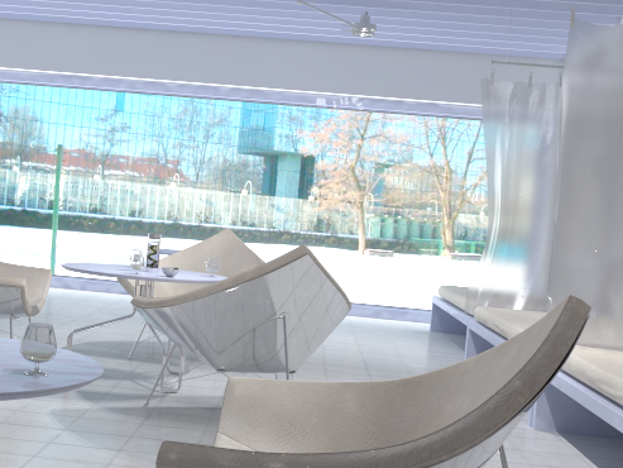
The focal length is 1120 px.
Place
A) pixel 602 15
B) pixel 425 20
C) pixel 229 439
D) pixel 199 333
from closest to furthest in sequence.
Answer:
1. pixel 229 439
2. pixel 199 333
3. pixel 602 15
4. pixel 425 20

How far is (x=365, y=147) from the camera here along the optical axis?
1198 cm

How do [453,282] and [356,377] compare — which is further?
[453,282]

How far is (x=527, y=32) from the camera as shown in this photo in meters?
9.11

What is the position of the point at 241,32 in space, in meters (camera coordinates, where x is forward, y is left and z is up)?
(10.16, 0.63, 1.82)

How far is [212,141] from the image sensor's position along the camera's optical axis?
12.0 meters

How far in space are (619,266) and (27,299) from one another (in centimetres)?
272

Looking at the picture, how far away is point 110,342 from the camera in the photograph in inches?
267

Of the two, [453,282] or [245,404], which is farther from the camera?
[453,282]

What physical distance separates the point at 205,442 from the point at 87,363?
6.56 ft

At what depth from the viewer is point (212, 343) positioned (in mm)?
4469

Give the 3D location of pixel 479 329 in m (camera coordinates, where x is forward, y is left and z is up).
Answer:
(6.91, -1.01, -0.58)

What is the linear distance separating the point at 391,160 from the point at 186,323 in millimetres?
7739

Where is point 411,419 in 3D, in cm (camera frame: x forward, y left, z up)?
(252, -22, -41)

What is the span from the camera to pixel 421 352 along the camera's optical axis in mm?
7901

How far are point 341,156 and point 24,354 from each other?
10081 mm

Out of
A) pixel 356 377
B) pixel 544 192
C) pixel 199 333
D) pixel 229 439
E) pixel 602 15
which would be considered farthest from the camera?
pixel 602 15

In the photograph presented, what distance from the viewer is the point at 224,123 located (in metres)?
12.0

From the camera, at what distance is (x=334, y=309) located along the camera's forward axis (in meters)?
4.62

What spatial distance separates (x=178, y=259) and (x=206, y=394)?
1.54 metres

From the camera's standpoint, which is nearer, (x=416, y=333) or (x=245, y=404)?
(x=245, y=404)

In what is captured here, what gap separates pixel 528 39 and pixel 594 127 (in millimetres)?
4463

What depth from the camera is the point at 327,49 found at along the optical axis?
33.4ft
